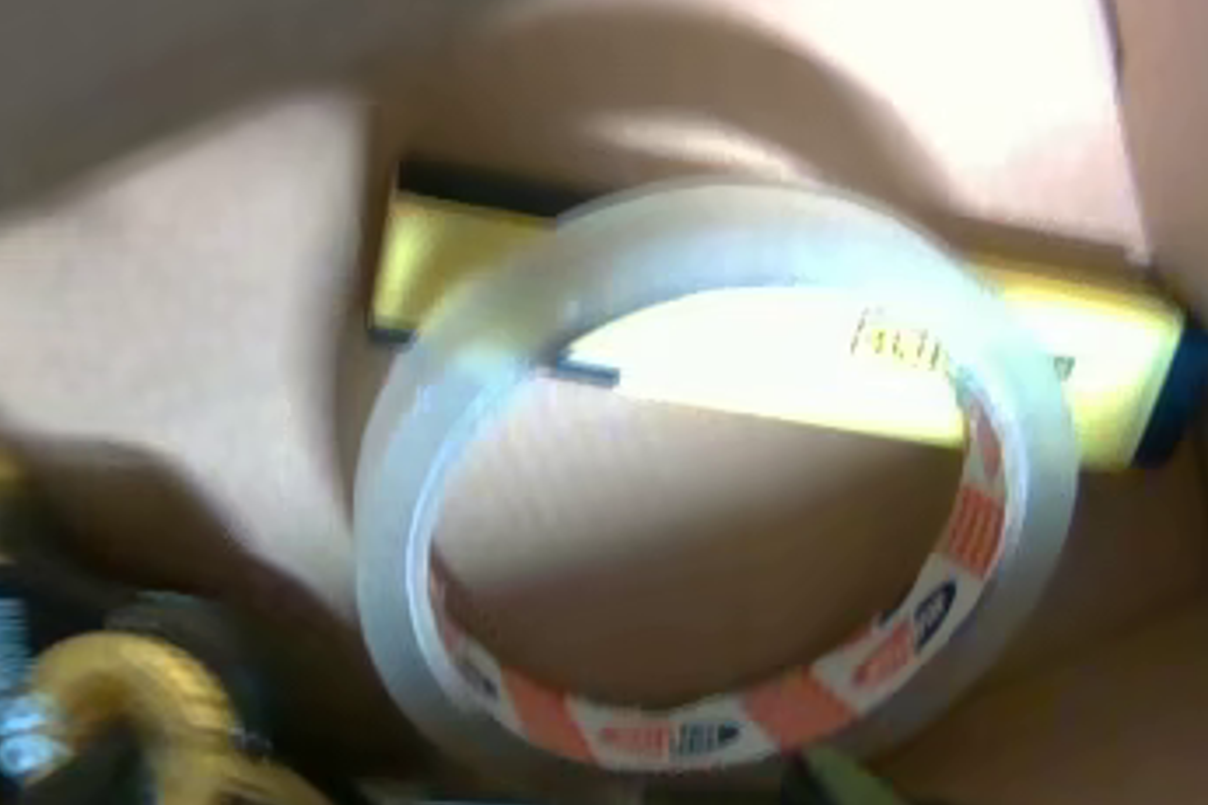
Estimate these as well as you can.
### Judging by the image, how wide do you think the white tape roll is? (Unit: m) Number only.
0.090

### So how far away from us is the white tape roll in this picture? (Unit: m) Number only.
0.124

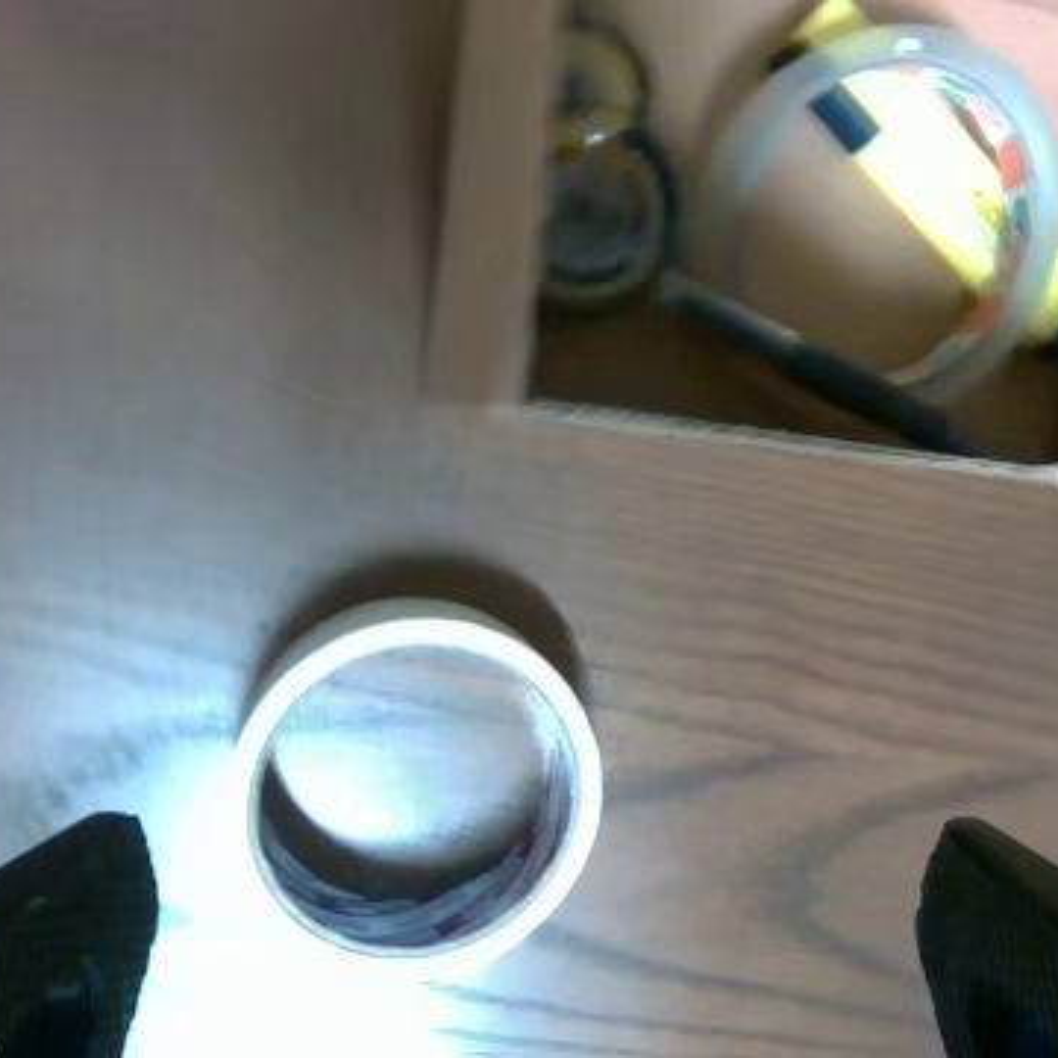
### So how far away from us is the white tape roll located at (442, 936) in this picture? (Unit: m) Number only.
0.240

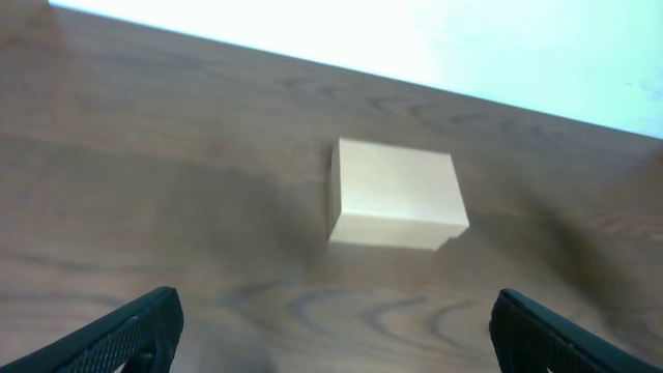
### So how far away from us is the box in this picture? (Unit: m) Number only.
0.483

